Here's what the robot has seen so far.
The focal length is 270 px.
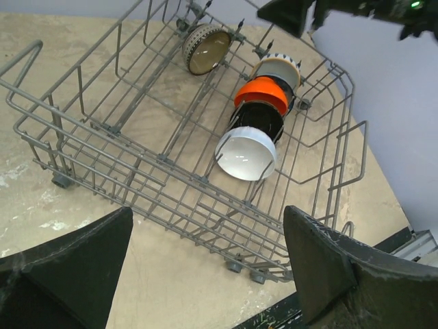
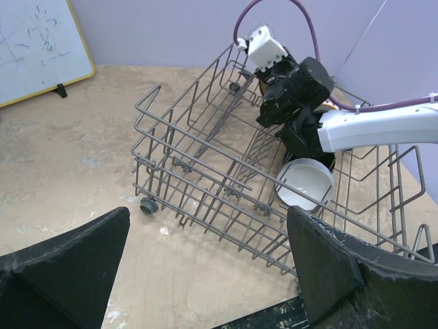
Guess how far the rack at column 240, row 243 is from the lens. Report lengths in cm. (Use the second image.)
49.9 cm
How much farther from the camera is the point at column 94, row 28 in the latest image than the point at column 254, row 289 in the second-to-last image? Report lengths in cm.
17.0 cm
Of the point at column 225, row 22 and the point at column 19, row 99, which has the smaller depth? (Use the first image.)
the point at column 19, row 99
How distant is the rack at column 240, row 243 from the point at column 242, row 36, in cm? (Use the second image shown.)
64.0 cm
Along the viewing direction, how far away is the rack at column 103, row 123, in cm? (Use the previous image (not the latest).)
50.6 cm
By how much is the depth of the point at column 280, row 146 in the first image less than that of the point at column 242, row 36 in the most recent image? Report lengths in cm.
17.4 cm
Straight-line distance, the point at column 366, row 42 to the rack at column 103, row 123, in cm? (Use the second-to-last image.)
77.8 cm
